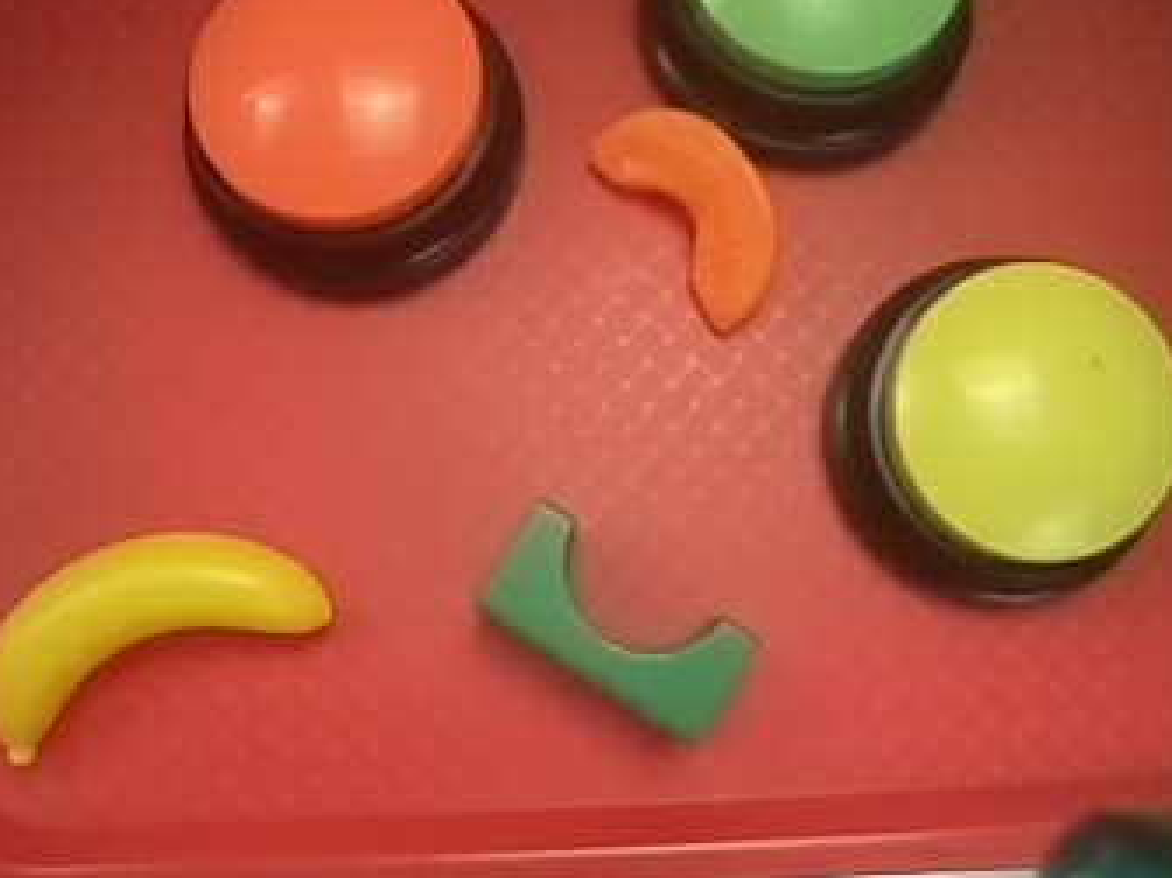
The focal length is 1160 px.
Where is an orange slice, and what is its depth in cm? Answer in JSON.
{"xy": [701, 211], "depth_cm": 28.6}
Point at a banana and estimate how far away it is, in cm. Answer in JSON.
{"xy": [141, 617], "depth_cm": 26.8}
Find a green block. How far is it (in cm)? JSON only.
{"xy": [603, 662], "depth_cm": 26.5}
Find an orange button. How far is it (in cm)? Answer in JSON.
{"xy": [341, 96], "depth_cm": 26.1}
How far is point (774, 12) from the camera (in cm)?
26.4
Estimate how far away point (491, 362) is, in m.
0.29
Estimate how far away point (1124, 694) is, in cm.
29.1
